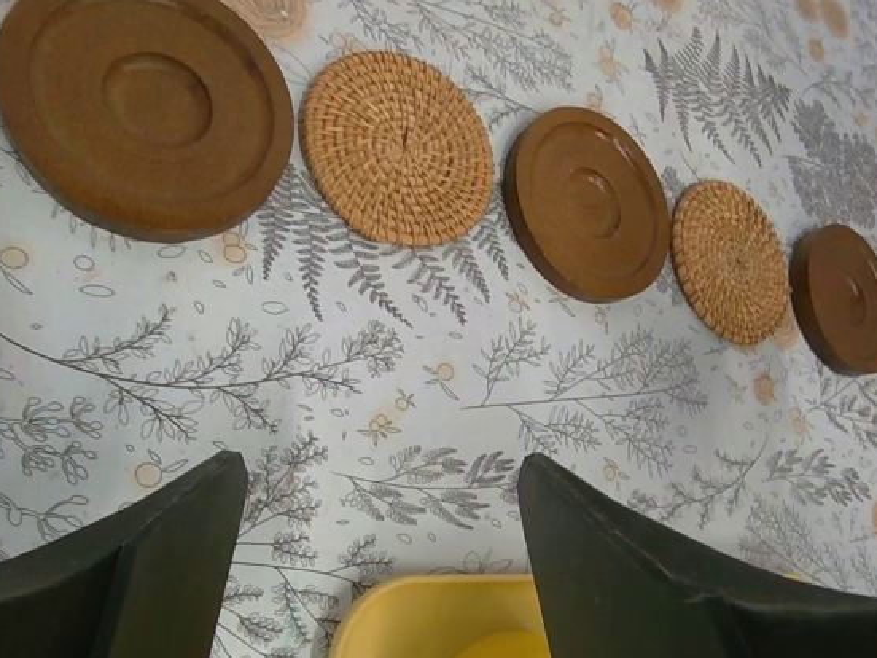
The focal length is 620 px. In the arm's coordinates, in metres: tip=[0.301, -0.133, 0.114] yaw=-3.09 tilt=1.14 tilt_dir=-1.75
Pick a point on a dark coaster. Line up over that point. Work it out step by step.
Dark coaster: at (145, 109)
Where the gripper would land: (264, 486)
Error right in the image ~ -0.056 m
Error up in the image ~ 0.142 m
Image right, in the arm's axes = (cos(yaw), sin(yaw)) = (cos(-3.09), sin(-3.09)) = (-0.999, -0.052)
Image up, in the arm's axes = (-sin(yaw), cos(yaw)) = (0.052, -0.999)
Move = error right * image right + error up * image up = -0.056 * (-0.999, -0.052) + 0.142 * (0.052, -0.999) = (0.063, -0.139) m
Target = tip + move = (0.301, -0.133) + (0.063, -0.139) = (0.364, -0.272) m
Length of the move = sqrt(0.063**2 + (-0.139)**2) = 0.153 m
Lined up before moving (within 0.02 m)? 0.153 >= 0.02, so no
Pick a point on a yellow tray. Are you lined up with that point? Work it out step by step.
Yellow tray: at (411, 626)
Where the gripper would land: (264, 486)
Error right in the image ~ 0.062 m
Error up in the image ~ -0.056 m
Image right, in the arm's axes = (cos(yaw), sin(yaw)) = (cos(-3.09), sin(-3.09)) = (-0.999, -0.052)
Image up, in the arm's axes = (-sin(yaw), cos(yaw)) = (0.052, -0.999)
Move = error right * image right + error up * image up = 0.062 * (-0.999, -0.052) + (-0.056) * (0.052, -0.999) = (-0.065, 0.053) m
Target = tip + move = (0.301, -0.133) + (-0.065, 0.053) = (0.236, -0.080) m
Length of the move = sqrt((-0.065)**2 + 0.053**2) = 0.084 m
Lined up (within 0.02 m)? 0.084 >= 0.02, so no
